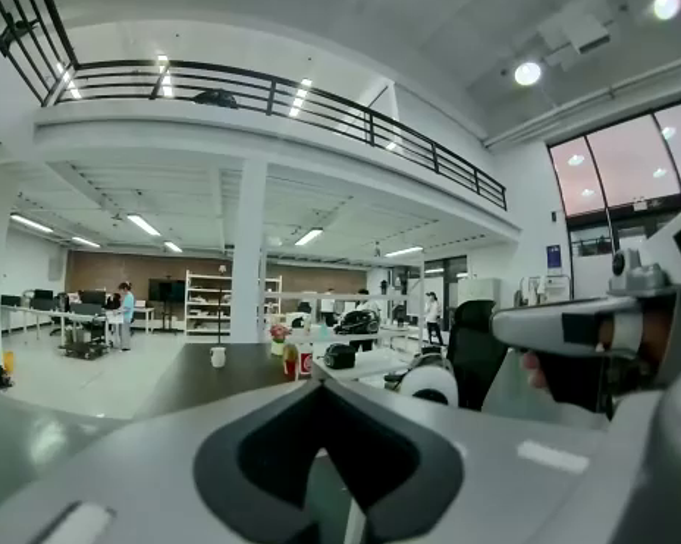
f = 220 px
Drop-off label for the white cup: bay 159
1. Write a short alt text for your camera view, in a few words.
Gripper view of a workspace with a mezzanine
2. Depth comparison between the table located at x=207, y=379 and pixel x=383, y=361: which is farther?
Pixel x=383, y=361
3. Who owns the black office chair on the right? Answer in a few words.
I can't tell from the photo.
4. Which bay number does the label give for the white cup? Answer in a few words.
Bay 159
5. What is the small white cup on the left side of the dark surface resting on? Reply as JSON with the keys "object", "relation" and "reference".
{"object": "white cup", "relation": "on", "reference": "dark tabletop"}
